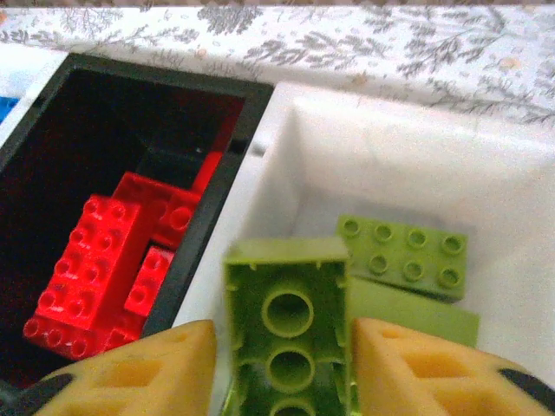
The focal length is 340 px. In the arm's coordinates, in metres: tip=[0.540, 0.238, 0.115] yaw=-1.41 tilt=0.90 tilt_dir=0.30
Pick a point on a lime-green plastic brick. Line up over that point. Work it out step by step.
Lime-green plastic brick: at (286, 312)
Where the gripper would land: (284, 336)
Offset right in the image: about 0.002 m
Offset up in the image: about 0.006 m
Image right, in the arm's axes = (cos(yaw), sin(yaw)) = (cos(-1.41), sin(-1.41)) = (0.160, -0.987)
Image up, in the arm's axes = (-sin(yaw), cos(yaw)) = (0.987, 0.160)
Move = offset right * image right + offset up * image up = 0.002 * (0.160, -0.987) + 0.006 * (0.987, 0.160) = (0.006, -0.001) m
New position = tip + move = (0.540, 0.238) + (0.006, -0.001) = (0.546, 0.237) m
Distance to move = sqrt(0.006^2 + (-0.001)^2) = 0.006 m
Lined up already (within 0.02 m)? 0.006 < 0.02, so yes
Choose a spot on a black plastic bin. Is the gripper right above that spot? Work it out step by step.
Black plastic bin: at (156, 74)
Where the gripper would land: (284, 336)
Offset right in the image: about -0.061 m
Offset up in the image: about 0.122 m
Image right, in the arm's axes = (cos(yaw), sin(yaw)) = (cos(-1.41), sin(-1.41)) = (0.160, -0.987)
Image up, in the arm's axes = (-sin(yaw), cos(yaw)) = (0.987, 0.160)
Move = offset right * image right + offset up * image up = -0.061 * (0.160, -0.987) + 0.122 * (0.987, 0.160) = (0.111, 0.080) m
New position = tip + move = (0.540, 0.238) + (0.111, 0.080) = (0.651, 0.318) m
Distance to move = sqrt(0.111^2 + 0.080^2) = 0.137 m
Lined up (within 0.02 m)? 0.137 >= 0.02, so no
